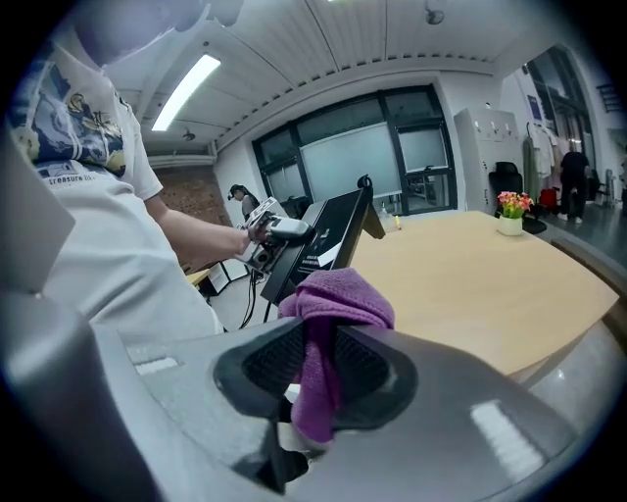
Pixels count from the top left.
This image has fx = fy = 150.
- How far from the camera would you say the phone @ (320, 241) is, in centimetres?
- approximately 19.9 cm
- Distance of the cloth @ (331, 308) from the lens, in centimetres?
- approximately 9.5 cm
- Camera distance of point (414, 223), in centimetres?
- approximately 80.8 cm
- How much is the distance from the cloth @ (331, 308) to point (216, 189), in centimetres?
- approximately 369.0 cm
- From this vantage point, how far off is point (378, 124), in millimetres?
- approximately 1816 mm
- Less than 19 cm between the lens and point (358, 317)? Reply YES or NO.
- YES
